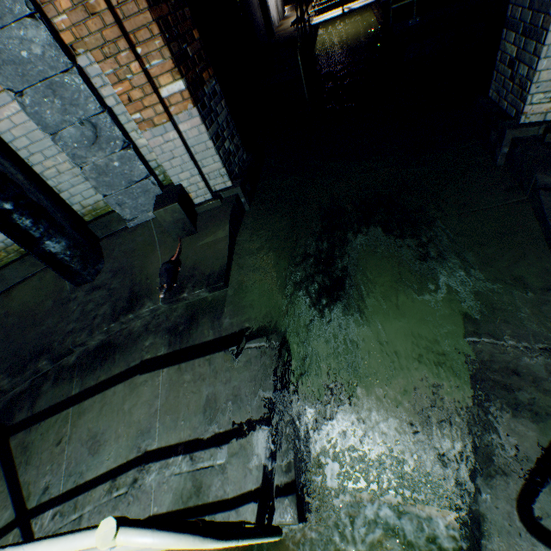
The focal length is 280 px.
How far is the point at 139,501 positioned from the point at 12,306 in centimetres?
316

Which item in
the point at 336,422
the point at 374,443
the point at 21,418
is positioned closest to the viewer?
the point at 374,443

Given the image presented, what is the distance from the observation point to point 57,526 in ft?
6.57

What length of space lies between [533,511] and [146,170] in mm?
4225

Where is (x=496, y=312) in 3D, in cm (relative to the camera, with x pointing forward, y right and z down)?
(211, 169, 28)

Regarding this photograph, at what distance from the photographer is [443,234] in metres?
2.79

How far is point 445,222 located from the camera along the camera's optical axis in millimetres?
2840

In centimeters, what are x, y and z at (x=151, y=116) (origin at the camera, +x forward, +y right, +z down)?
(299, -135, -172)

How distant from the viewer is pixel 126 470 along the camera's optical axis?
211 centimetres

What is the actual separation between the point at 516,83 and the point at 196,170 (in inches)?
139

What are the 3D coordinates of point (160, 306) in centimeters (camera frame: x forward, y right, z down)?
(312, -130, 36)

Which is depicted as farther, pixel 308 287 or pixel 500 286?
pixel 308 287

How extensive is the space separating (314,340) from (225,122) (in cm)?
311

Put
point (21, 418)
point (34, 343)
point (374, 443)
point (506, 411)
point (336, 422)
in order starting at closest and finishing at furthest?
point (506, 411)
point (374, 443)
point (336, 422)
point (21, 418)
point (34, 343)

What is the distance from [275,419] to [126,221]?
318cm

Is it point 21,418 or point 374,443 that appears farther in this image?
point 21,418

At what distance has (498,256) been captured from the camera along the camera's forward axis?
2.38 metres

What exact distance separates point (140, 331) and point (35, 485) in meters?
1.44

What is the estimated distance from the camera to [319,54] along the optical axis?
8.98 m

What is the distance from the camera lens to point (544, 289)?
206cm

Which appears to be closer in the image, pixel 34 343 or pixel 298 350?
pixel 298 350

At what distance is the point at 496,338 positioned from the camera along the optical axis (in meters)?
1.99

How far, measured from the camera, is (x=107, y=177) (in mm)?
3254
